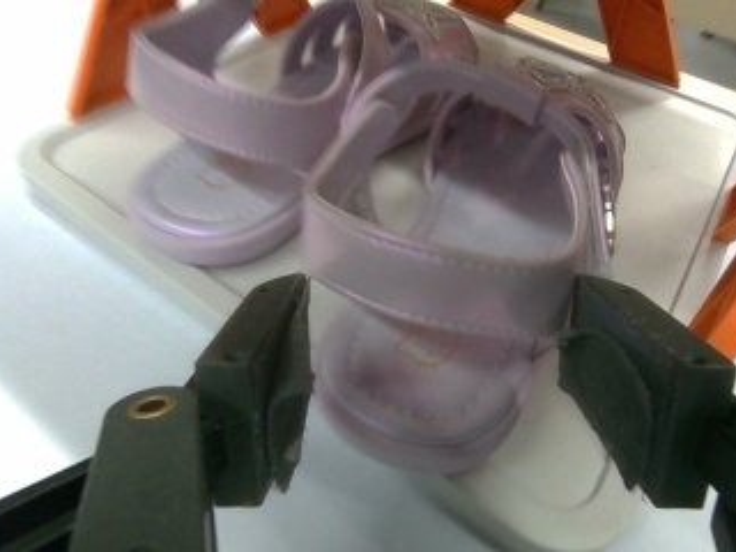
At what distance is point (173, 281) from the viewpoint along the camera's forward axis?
0.524 ft

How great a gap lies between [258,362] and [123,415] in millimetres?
18

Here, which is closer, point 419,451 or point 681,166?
point 419,451

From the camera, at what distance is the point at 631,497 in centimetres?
12.1

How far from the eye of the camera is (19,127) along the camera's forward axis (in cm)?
22.1

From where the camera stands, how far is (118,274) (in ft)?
0.565

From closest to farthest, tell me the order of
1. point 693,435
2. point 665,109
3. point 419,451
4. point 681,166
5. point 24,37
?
point 693,435
point 419,451
point 681,166
point 665,109
point 24,37

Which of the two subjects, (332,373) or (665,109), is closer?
(332,373)

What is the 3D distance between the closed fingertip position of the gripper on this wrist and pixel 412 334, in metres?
0.028

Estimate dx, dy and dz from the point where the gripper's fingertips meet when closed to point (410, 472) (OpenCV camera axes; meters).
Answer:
(-0.003, 0.043, 0.018)

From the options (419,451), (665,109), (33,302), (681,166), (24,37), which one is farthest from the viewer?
(24,37)

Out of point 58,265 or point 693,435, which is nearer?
point 693,435

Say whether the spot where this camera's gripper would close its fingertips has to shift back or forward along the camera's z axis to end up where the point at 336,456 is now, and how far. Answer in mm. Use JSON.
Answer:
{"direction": "forward", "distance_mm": 24}

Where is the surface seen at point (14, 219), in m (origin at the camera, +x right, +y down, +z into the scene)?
(-0.128, -0.020, 0.187)

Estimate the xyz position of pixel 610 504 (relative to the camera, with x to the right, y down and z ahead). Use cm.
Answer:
(6.0, 5.7, 12.0)

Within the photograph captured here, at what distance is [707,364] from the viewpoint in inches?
2.56

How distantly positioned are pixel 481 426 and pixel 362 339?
39 millimetres

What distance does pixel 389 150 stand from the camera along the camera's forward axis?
0.211 m

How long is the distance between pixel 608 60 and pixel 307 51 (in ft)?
0.561

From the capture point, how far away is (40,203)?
192 millimetres

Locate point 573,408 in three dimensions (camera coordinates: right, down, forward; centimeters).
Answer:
(5.8, 3.7, 13.7)

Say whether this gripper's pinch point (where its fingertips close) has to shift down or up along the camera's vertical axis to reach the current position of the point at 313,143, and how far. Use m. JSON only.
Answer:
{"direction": "up", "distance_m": 0.044}

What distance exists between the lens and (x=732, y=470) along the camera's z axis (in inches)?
2.43

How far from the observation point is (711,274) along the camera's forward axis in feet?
0.561

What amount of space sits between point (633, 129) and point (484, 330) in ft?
0.640

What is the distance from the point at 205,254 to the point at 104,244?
0.156 feet
